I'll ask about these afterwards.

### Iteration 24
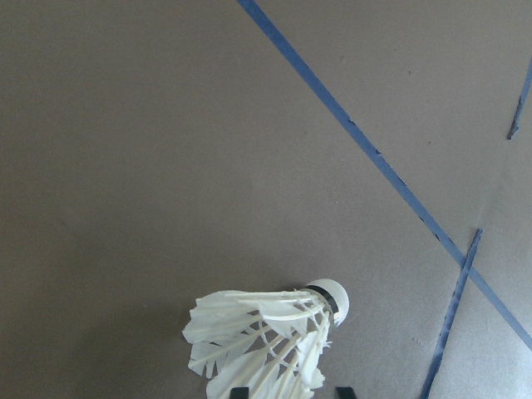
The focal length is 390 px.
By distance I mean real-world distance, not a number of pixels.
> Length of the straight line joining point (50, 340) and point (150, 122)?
roughly 10 centimetres
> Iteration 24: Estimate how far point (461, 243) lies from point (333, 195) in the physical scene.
roughly 15 centimetres
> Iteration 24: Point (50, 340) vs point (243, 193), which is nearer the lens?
point (50, 340)

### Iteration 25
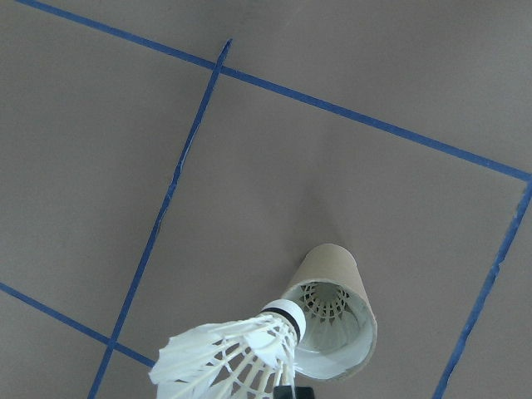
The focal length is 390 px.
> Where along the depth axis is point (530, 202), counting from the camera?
roughly 42 centimetres
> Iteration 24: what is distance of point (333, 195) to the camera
roughly 25 centimetres
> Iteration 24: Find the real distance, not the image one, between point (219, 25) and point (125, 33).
roughly 5 centimetres
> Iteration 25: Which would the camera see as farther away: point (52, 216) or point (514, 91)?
point (52, 216)
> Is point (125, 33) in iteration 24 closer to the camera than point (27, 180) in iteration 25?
yep
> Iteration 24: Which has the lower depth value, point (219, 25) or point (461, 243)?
point (219, 25)
